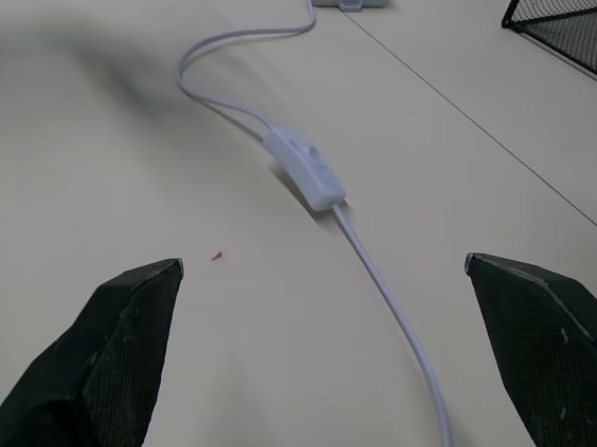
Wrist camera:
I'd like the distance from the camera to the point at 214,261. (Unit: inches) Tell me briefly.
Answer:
The depth is 8.5 in.
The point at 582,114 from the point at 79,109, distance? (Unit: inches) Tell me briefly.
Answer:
They're about 15.9 in apart.
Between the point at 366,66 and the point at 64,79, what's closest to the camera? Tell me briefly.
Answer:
The point at 64,79 is nearer the lens.
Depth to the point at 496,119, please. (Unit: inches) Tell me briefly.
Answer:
Somewhere near 13.4 in.
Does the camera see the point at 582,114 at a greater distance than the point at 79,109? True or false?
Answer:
true
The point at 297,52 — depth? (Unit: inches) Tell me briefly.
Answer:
Maybe 14.9 in.
